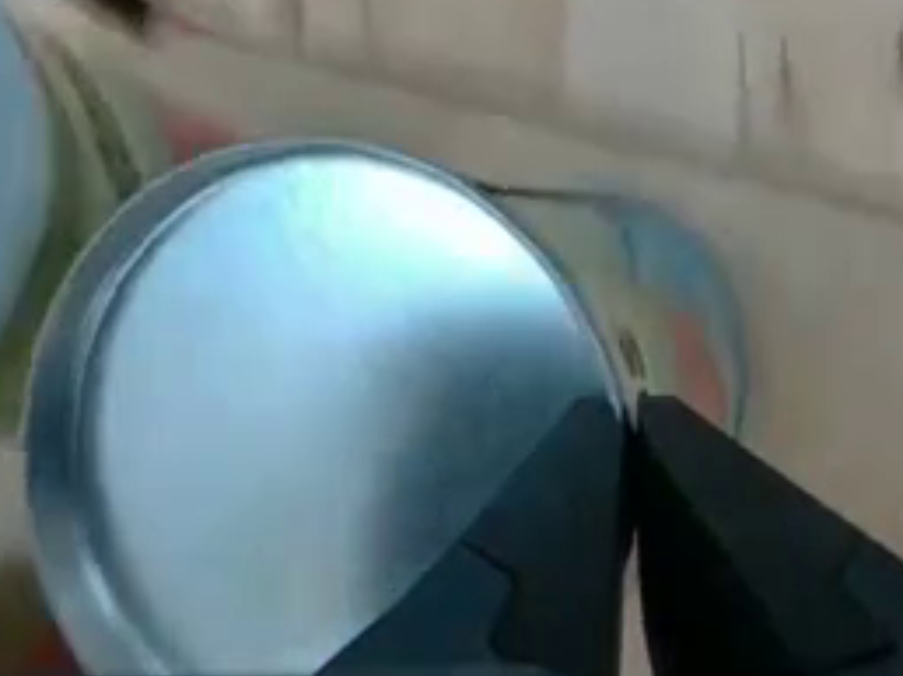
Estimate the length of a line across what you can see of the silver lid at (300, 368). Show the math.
Physical size ≈ 6.4 cm
Edges: (47, 591), (489, 203)
Apparent size = √((489 − 47)² + (591 − 203)²) = 588 px
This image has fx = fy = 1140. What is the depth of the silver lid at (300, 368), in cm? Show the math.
Distance from the camera = focal length × physical size ÷ apparent size = 1140 × 6.4 ÷ 588 = 12.4 cm
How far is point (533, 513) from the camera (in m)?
0.08
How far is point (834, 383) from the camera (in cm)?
20.3
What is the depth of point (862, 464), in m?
0.20
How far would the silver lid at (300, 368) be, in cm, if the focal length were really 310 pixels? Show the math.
Distance from the camera = focal length × physical size ÷ apparent size = 310 × 6.4 ÷ 588 = 3.4 cm
